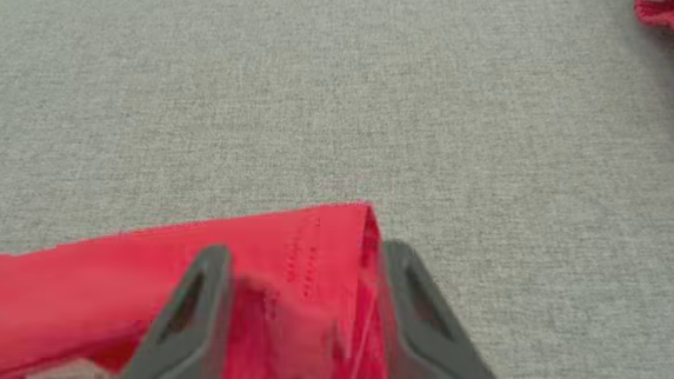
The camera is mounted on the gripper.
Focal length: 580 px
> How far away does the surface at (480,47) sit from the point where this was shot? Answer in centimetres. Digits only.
25.9
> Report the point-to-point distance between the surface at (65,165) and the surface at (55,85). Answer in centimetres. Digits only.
5.3
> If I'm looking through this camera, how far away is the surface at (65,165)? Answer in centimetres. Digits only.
21.8
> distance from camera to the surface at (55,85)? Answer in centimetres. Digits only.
25.0
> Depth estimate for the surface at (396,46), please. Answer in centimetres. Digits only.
26.0
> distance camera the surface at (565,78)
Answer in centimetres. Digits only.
24.3
